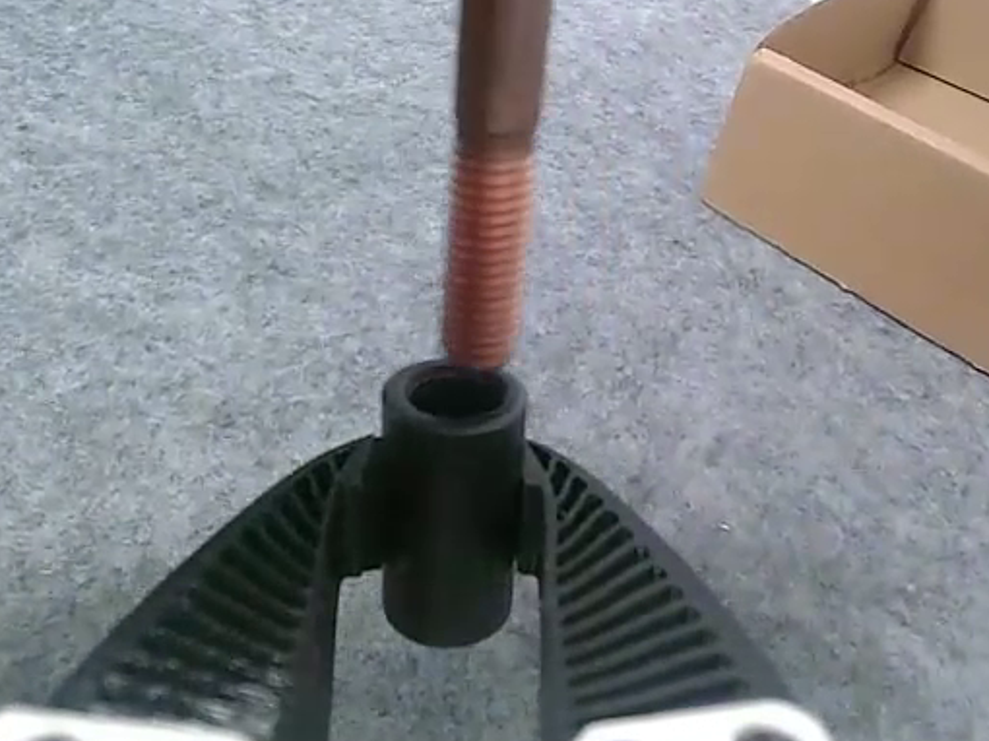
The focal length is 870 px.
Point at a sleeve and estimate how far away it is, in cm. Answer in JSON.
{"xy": [445, 526], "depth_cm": 11.8}
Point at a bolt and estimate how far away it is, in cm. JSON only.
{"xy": [497, 169], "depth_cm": 10.4}
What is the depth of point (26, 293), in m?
0.276
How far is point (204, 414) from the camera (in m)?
0.253
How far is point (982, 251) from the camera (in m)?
0.280
